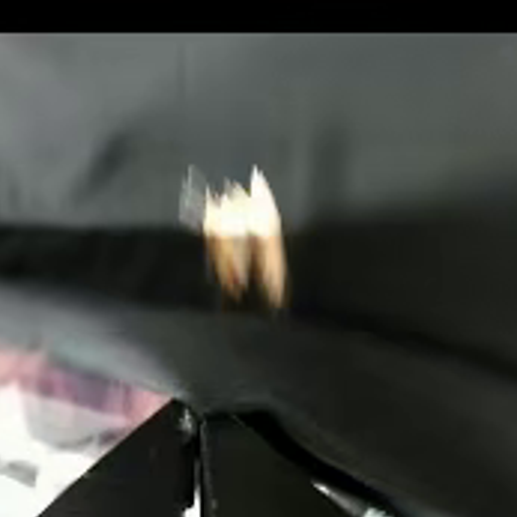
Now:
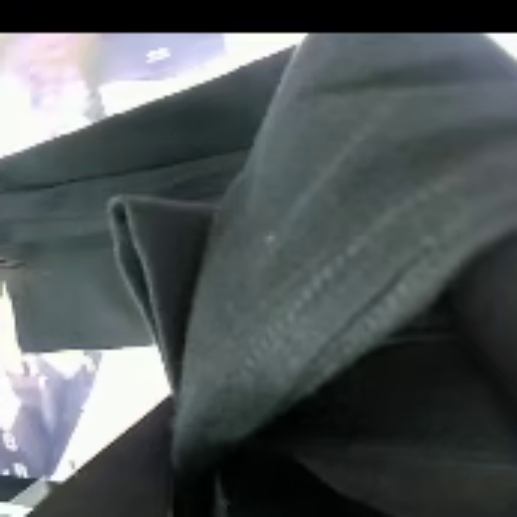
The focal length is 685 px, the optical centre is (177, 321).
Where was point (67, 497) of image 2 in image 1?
on the gripper
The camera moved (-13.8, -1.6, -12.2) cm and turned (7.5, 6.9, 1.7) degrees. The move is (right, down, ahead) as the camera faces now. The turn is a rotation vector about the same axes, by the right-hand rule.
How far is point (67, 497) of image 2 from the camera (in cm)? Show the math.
Match in image 1: it moves with the camera, so can't triangulate
Depth by eye ≈ 13.6 cm
